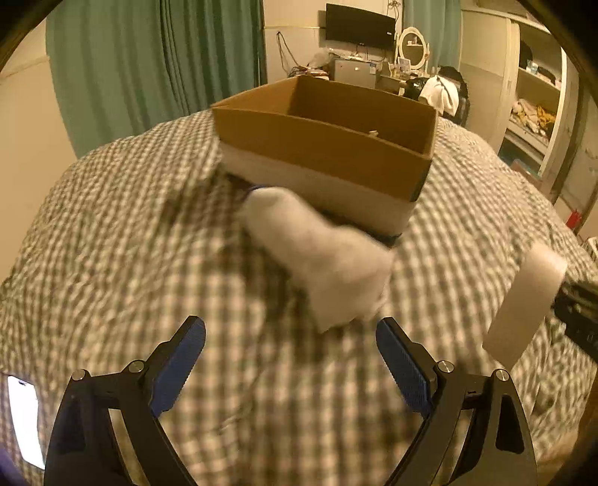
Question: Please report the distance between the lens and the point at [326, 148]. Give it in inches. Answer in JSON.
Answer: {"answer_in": 6.6}

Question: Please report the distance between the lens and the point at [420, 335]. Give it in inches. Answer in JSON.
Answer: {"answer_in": 6.5}

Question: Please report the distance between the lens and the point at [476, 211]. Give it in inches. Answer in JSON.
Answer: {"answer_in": 9.9}

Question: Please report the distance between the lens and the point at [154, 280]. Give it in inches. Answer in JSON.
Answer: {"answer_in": 7.4}

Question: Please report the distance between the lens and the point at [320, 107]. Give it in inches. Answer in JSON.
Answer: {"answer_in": 12.0}

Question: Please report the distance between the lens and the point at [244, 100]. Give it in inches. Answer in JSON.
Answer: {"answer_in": 8.9}

